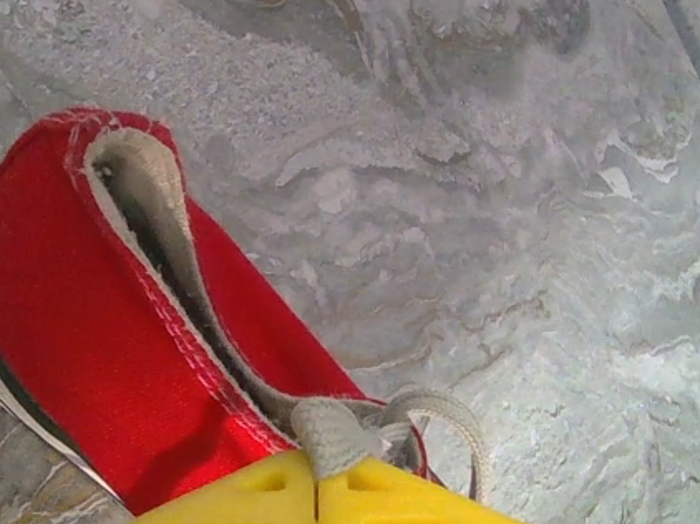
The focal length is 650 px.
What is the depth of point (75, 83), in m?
0.19
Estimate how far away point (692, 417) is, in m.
0.38
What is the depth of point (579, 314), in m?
0.33
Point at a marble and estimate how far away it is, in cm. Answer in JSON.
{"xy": [412, 58], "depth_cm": 29.7}
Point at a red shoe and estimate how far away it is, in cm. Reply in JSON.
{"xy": [105, 307], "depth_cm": 11.8}
